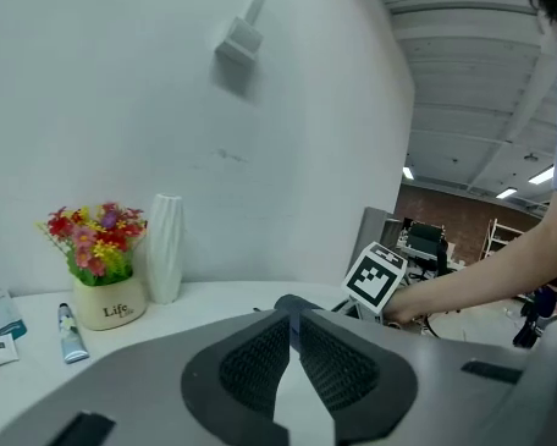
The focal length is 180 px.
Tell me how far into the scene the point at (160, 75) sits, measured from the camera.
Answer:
~267 millimeters
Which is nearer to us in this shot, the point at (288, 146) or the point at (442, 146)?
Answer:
The point at (288, 146)
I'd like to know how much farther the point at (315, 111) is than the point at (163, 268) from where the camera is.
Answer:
~264 millimeters
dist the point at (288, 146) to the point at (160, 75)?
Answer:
~377 millimeters
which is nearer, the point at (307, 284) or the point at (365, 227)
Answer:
The point at (307, 284)
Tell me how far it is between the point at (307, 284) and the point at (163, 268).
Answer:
~403 millimeters
